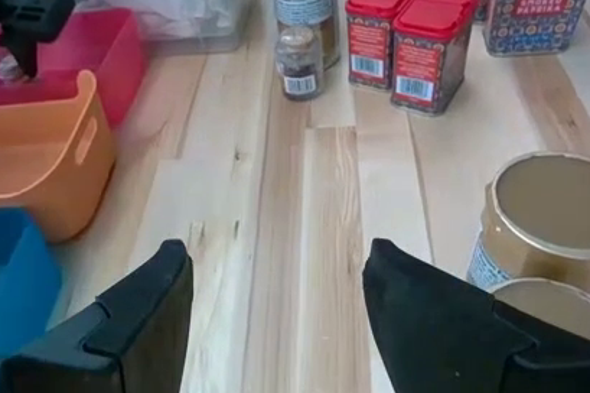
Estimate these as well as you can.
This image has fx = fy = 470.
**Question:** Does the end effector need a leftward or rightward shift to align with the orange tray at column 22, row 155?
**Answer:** left

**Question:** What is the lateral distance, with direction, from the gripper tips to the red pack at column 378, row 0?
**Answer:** 11.0 centimetres to the right

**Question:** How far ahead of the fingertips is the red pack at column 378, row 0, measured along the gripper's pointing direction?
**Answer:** 32.2 centimetres

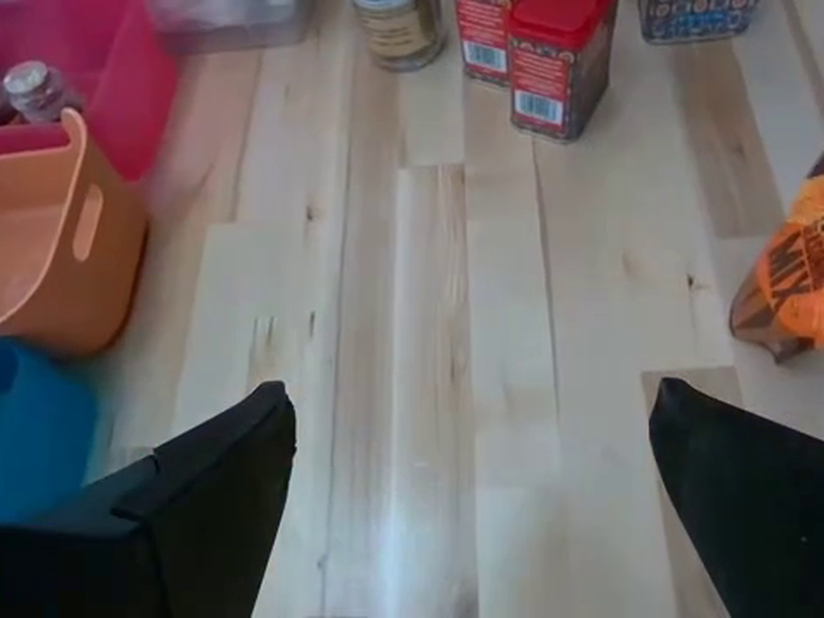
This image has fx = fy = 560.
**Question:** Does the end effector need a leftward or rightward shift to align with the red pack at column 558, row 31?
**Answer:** right

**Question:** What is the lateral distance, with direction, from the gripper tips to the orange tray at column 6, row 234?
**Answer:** 31.3 centimetres to the left

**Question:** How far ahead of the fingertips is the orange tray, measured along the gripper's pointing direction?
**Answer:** 29.9 centimetres

